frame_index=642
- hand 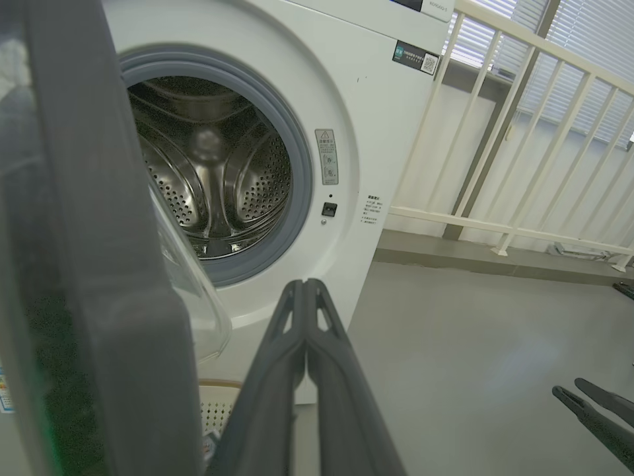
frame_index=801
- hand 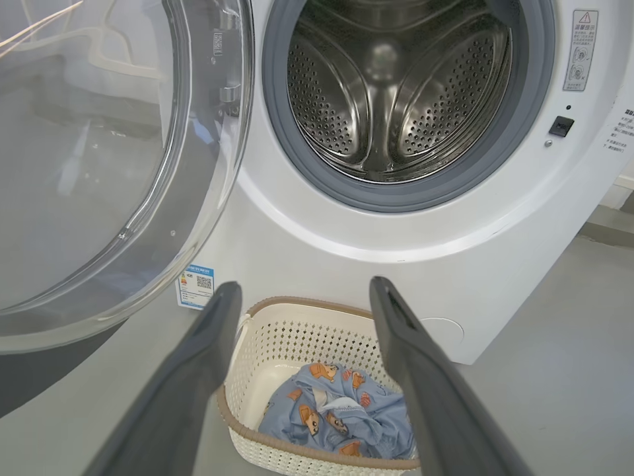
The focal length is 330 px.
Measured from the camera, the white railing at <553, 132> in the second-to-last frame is one hundred fifty-two centimetres away.
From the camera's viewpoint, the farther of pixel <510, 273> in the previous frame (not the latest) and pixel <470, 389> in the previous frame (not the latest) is pixel <510, 273> in the previous frame (not the latest).
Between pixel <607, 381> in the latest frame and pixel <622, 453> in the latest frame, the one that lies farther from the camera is pixel <607, 381> in the latest frame.
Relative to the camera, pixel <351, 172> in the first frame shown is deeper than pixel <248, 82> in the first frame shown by nine centimetres.
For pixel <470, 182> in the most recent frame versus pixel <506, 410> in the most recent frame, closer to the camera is pixel <470, 182> in the most recent frame.
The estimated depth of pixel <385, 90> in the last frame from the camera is sixty-three centimetres.
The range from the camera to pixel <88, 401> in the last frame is forty-five centimetres.
